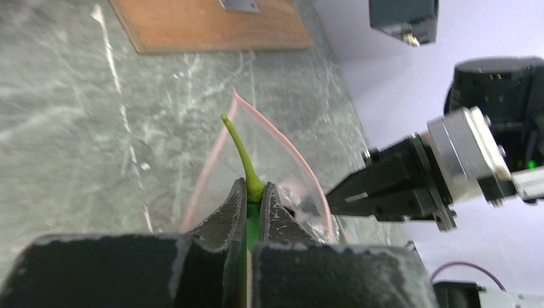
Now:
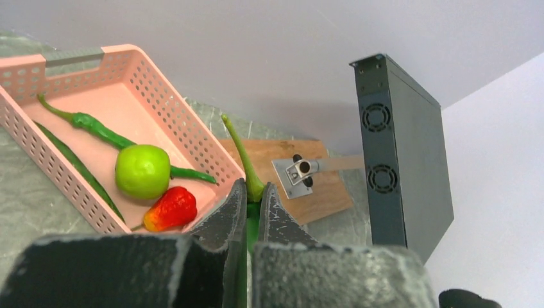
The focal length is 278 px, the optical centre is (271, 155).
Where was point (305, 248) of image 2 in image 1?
on the gripper
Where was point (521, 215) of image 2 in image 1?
[511, 31]
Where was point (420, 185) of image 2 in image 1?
out of view
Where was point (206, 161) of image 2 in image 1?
out of view
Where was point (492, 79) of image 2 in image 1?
out of view
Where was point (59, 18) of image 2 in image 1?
out of view
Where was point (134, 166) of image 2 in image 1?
out of view
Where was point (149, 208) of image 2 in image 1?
out of view
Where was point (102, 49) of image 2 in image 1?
out of view
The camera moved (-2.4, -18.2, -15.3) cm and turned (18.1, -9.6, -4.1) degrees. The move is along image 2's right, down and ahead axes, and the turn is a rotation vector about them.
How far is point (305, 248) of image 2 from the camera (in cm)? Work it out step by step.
In image 1: it moves with the camera, so can't triangulate
Depth by eye ≈ 3.4 cm
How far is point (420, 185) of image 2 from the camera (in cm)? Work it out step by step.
In image 1: out of view, so can't triangulate
Depth by eye ≈ 42.0 cm
